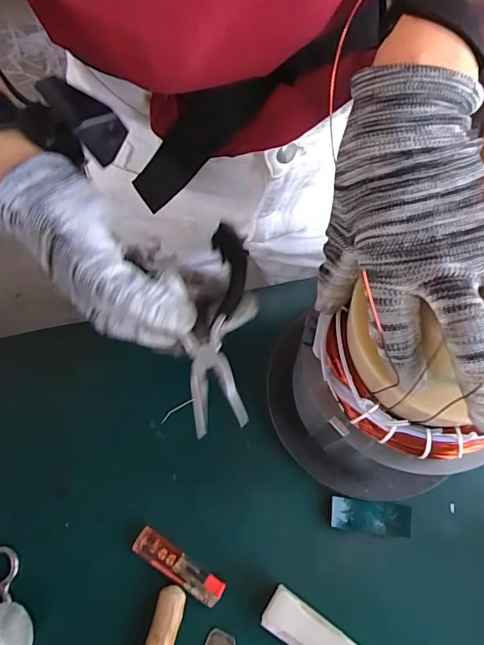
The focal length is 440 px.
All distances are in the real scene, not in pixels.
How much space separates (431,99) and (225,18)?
0.100 meters

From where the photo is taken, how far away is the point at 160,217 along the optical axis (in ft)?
1.429

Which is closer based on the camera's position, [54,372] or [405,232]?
[405,232]

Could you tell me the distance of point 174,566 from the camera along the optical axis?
0.385 metres

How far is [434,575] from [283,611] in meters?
0.136

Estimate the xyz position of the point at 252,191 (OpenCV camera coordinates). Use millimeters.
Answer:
(9, -112, 378)

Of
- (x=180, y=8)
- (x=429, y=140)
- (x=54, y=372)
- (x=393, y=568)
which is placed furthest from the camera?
(x=54, y=372)

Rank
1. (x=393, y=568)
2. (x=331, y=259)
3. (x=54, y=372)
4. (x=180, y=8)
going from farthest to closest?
(x=54, y=372), (x=393, y=568), (x=331, y=259), (x=180, y=8)

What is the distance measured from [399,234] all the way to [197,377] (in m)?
0.130

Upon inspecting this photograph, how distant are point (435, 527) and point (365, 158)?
342 millimetres

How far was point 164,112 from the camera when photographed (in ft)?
0.998

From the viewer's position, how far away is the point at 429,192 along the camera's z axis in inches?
7.87

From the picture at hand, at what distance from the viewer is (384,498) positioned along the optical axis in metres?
0.394

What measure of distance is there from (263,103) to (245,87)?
0.049 feet

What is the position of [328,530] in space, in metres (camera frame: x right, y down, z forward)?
(0.077, 0.185, 0.393)

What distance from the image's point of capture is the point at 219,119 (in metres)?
0.298

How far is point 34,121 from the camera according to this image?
0.870 ft

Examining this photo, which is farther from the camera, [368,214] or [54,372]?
[54,372]

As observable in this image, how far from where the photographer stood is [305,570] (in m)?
0.382

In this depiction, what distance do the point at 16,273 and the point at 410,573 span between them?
1129mm

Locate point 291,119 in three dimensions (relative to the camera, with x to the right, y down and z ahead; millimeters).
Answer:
(33, -136, 295)

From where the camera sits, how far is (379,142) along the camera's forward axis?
8.25 inches

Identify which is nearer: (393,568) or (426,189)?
(426,189)
